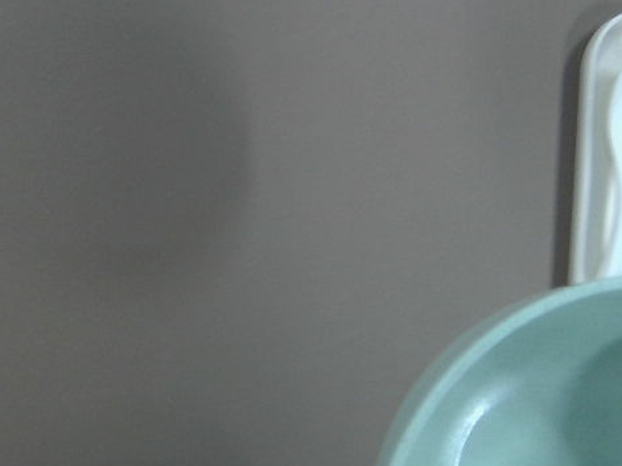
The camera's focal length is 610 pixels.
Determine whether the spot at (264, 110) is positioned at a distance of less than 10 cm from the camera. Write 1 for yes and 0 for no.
0
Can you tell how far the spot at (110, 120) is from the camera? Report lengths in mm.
Close to 277 mm.
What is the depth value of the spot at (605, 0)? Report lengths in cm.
The depth is 35.1 cm.
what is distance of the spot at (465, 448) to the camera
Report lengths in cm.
Its depth is about 19.4 cm.
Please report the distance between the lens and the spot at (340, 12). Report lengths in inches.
Estimated at 12.0 in.
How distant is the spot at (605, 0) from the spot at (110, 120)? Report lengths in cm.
Somewhere around 28.7 cm.
